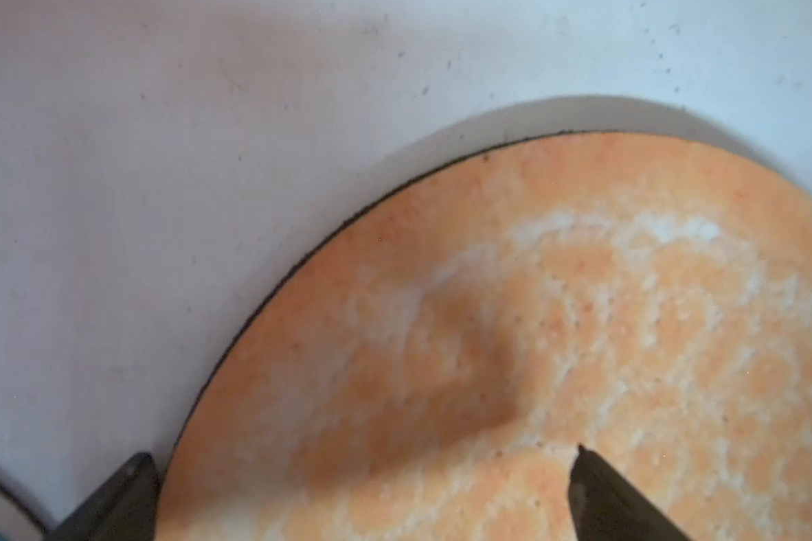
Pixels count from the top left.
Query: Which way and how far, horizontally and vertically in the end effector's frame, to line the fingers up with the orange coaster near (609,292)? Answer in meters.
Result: 0.063 meters right, then 0.021 meters up.
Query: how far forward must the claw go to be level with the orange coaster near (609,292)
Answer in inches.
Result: 1.3 inches.
